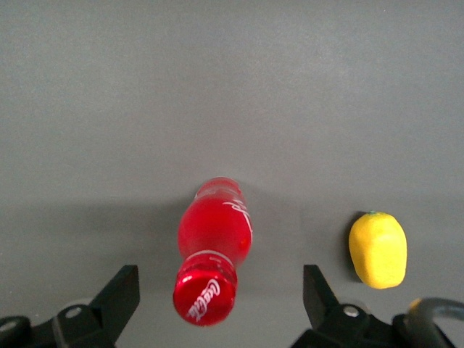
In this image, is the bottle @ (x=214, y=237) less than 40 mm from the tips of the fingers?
yes
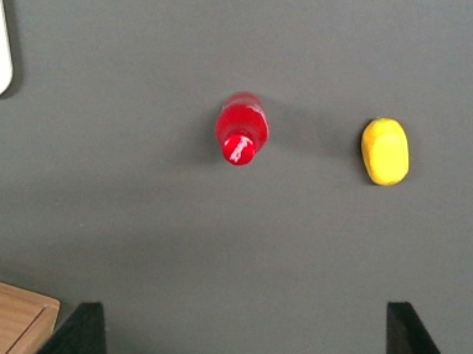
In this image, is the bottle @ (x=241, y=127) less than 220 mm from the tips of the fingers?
no
